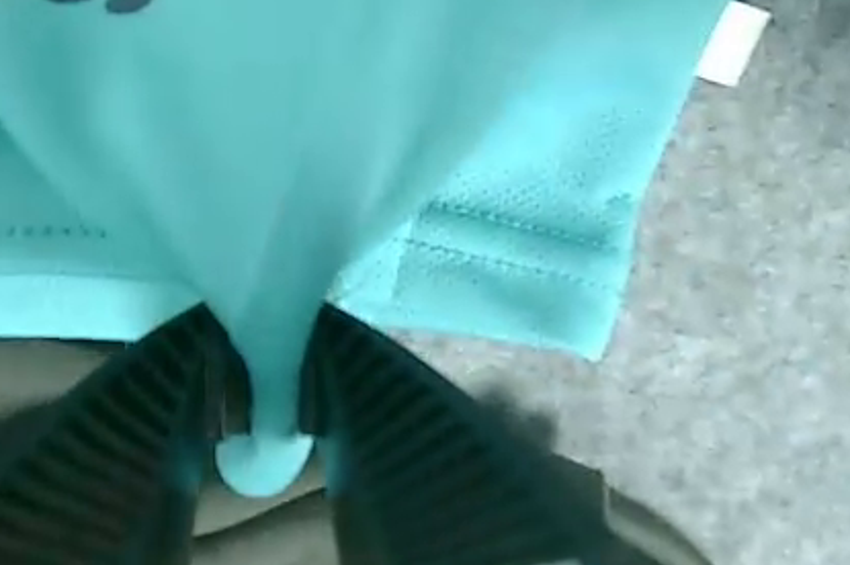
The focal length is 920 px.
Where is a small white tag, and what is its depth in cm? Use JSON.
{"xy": [736, 46], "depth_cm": 16.2}
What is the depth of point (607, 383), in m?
0.184
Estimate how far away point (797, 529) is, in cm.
21.2
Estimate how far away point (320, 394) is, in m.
0.115
